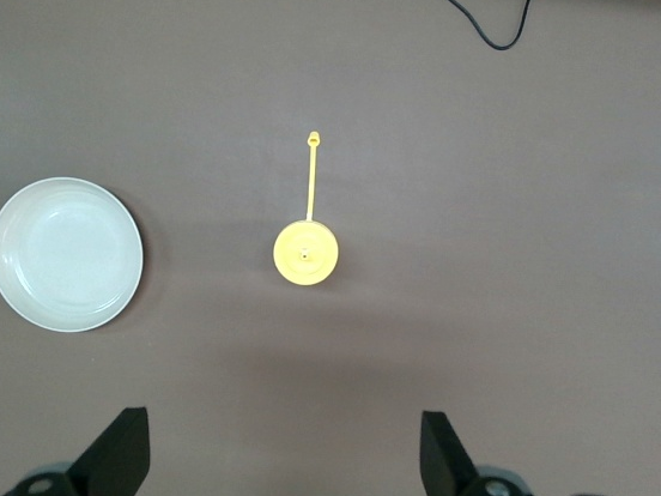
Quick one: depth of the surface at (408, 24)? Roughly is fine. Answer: Close to 59 centimeters.
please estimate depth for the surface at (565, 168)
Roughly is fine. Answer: Around 61 centimeters.
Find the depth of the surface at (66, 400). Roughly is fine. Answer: Somewhere near 61 centimeters.
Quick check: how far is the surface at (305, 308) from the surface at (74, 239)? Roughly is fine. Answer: Just about 32 centimeters.
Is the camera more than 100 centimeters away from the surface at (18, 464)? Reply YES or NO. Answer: NO
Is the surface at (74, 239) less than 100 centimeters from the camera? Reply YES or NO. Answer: YES
